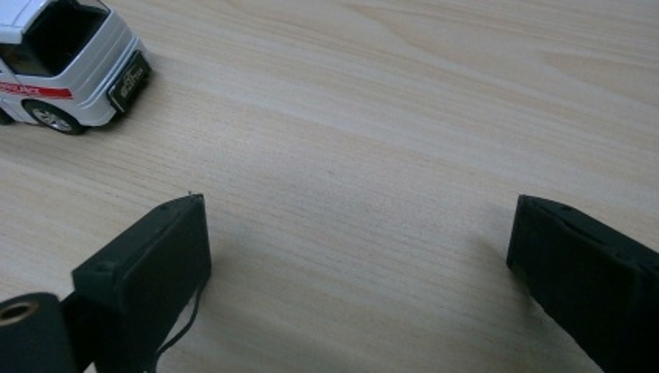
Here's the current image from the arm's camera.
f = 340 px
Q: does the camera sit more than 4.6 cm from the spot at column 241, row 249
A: yes
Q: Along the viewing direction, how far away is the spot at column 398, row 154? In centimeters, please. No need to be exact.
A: About 12 cm.
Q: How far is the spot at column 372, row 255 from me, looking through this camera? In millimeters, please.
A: Approximately 102 mm.
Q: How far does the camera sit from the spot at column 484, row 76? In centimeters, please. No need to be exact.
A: It's about 14 cm away.
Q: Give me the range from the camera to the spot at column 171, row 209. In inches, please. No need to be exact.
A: Close to 3 in.
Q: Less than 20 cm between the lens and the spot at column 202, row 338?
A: yes
